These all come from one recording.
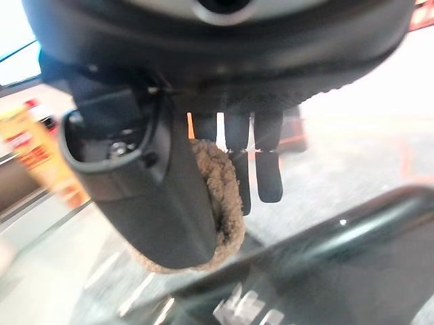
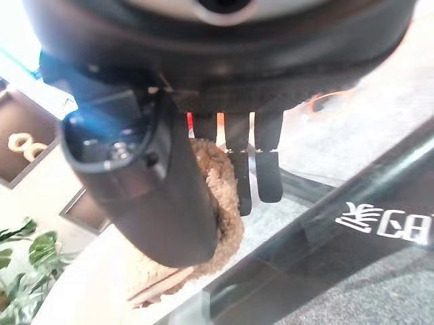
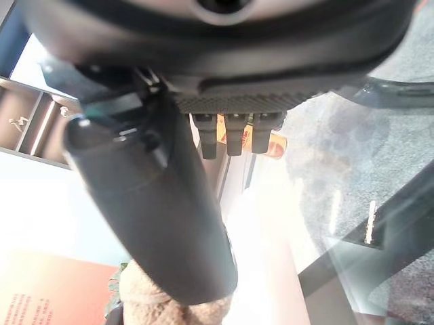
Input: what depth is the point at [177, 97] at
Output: 60 mm.
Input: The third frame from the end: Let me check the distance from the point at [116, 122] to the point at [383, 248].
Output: 164 mm.
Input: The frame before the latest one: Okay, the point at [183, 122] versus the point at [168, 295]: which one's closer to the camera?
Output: The point at [183, 122].
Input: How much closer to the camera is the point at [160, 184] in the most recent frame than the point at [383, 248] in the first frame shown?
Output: 69 mm.
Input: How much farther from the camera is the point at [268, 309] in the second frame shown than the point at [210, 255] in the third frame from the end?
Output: 80 mm.
